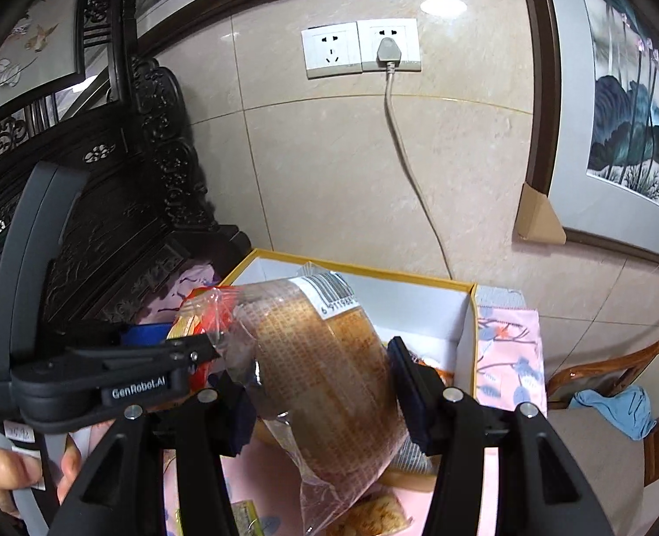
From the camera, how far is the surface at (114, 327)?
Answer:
5.7 in
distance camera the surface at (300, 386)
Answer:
3.3 in
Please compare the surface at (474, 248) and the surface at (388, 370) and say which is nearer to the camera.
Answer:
The surface at (388, 370)
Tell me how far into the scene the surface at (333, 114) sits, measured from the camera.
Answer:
14.7 in
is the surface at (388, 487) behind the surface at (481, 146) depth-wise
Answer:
No
